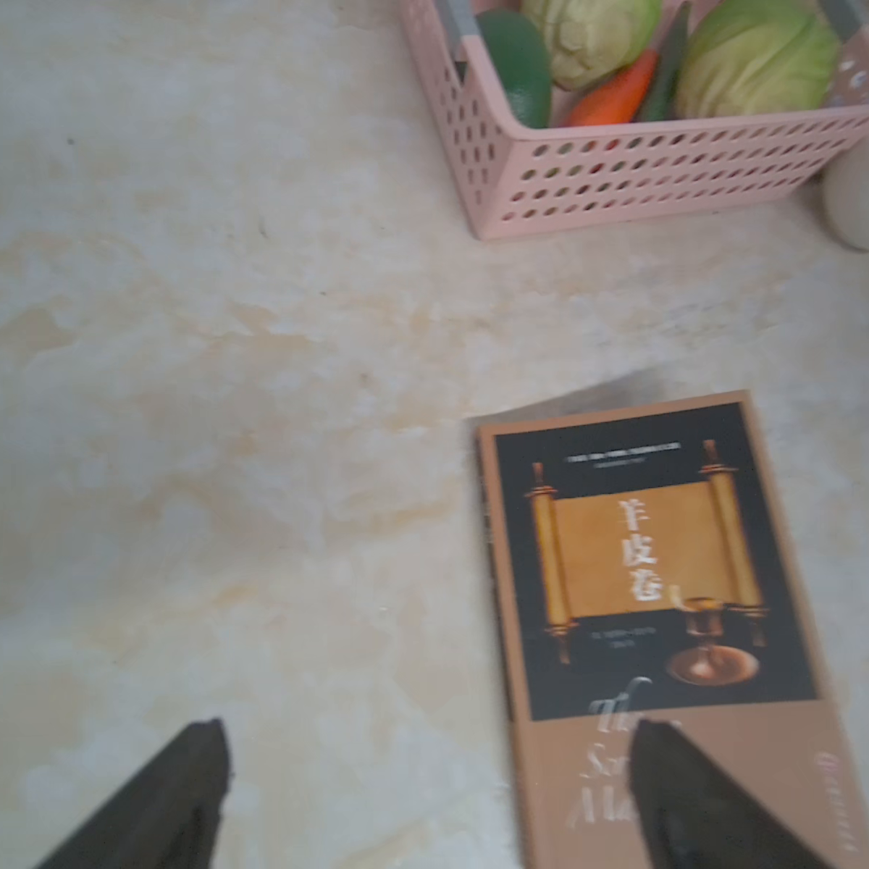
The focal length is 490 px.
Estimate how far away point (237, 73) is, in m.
0.318
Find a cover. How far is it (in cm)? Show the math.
Position in the image: (655, 620)
Endpoints: (505, 664), (813, 629)
Size in the image = √((813 - 505)² + (664 - 629)²) = 310 px
Actual size ≈ 14.1 cm
Depth = focal length · actual size / size in the image = 490 · 14.1 / 310 = 22.3 cm
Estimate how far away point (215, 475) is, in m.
0.251
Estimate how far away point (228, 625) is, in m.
0.233
